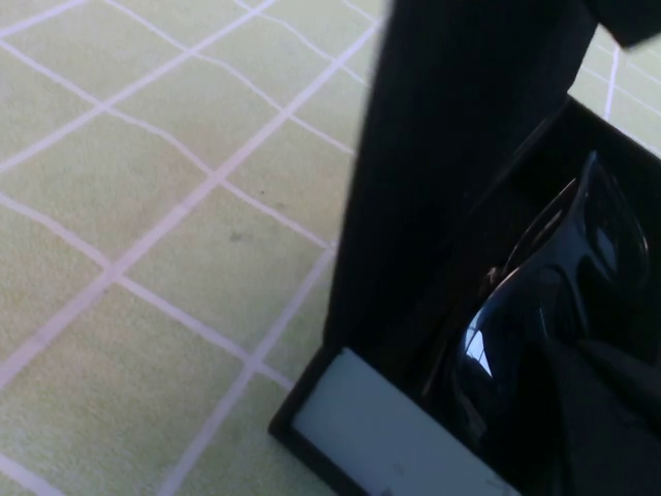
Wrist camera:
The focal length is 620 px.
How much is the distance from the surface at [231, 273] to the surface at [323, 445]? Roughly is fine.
2 inches
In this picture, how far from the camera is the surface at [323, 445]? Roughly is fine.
5 inches
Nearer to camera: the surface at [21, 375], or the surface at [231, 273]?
The surface at [21, 375]
